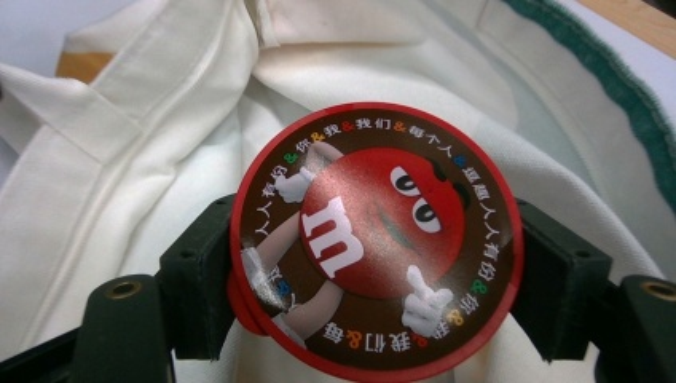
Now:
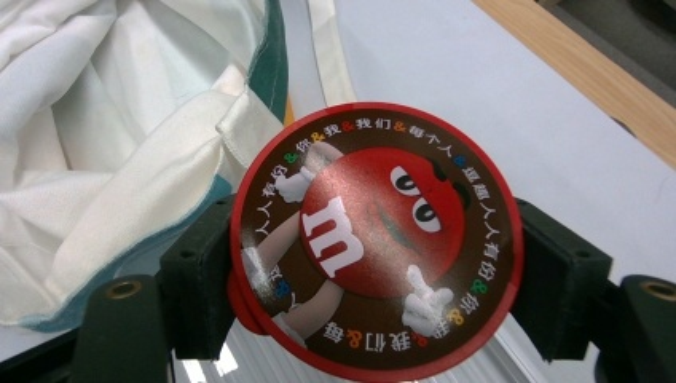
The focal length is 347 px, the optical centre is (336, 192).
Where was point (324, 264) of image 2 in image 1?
moved
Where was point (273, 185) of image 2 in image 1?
moved
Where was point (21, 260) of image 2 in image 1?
out of view
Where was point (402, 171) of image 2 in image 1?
moved
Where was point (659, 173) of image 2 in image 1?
out of view
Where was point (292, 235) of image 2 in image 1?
moved
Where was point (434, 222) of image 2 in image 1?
moved
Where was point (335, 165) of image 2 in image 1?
moved
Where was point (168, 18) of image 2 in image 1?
hidden
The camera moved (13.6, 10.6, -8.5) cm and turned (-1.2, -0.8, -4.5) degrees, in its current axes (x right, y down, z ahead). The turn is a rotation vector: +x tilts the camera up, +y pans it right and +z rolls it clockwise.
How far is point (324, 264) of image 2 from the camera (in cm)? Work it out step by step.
Match in image 1: it moved, so can't triangulate
Depth ≈ 7.7 cm
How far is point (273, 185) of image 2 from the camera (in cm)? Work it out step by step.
Match in image 1: it moved, so can't triangulate
Depth ≈ 8.3 cm
